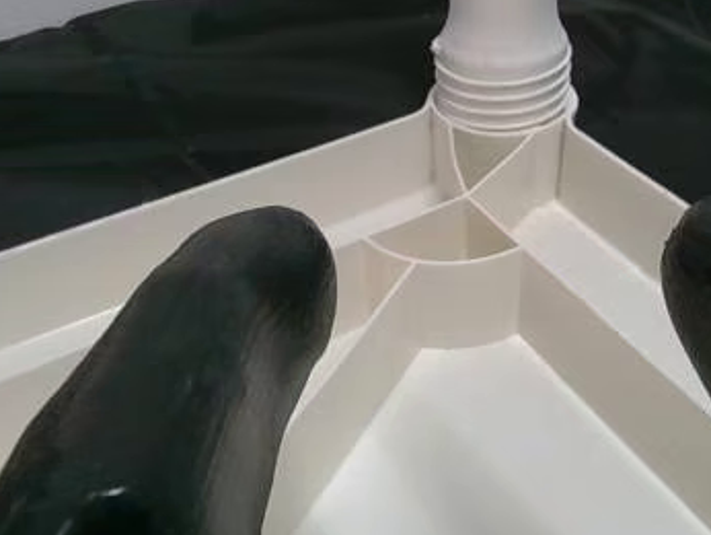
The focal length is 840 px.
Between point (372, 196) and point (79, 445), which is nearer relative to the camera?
point (79, 445)

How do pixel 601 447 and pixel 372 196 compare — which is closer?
pixel 601 447

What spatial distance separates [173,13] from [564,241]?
26.9cm

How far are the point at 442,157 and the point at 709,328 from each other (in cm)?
21.0

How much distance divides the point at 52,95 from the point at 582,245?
27.0 cm

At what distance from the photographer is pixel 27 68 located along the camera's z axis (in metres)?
0.409

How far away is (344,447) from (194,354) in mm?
171

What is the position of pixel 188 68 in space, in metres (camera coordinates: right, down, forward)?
(-0.087, -0.104, 0.431)

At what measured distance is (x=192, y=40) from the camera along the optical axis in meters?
0.440

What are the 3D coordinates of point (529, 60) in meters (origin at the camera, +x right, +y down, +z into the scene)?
(0.058, -0.069, 0.267)

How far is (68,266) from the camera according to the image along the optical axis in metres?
0.265

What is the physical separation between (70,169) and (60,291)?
11.4cm

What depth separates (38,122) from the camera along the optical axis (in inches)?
15.61

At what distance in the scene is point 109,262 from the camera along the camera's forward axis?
270mm

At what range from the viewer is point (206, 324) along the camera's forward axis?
0.235 ft

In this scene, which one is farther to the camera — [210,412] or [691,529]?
[691,529]

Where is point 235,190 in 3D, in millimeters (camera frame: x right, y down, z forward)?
(-40, -26, 276)

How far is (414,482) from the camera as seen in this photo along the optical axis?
22.9 cm

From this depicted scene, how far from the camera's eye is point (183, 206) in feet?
0.888

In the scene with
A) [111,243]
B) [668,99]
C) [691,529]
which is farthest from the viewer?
[668,99]

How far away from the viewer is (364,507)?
8.80 inches

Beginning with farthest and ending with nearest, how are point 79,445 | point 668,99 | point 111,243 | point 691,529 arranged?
point 668,99
point 111,243
point 691,529
point 79,445

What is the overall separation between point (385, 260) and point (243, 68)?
0.215 meters
